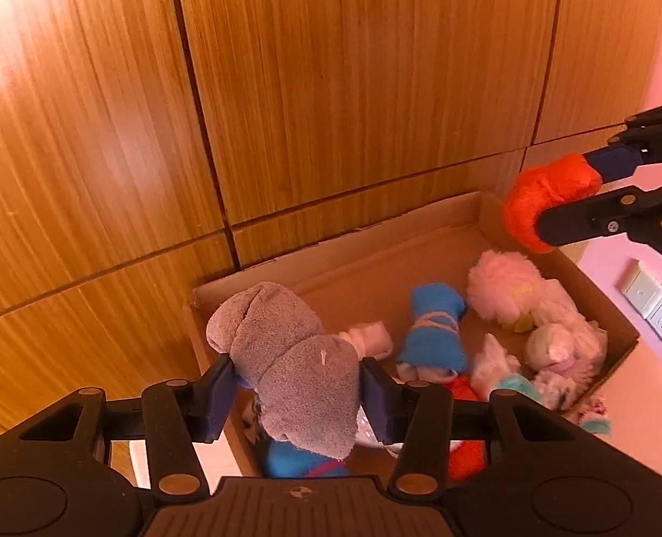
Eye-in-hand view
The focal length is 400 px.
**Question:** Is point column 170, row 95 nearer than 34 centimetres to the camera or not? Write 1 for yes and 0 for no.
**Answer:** 1

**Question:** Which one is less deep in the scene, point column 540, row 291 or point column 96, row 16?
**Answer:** point column 96, row 16

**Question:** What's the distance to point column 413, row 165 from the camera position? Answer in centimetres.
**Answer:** 36.5 centimetres

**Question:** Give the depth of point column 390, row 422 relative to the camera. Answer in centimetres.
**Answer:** 10.0 centimetres

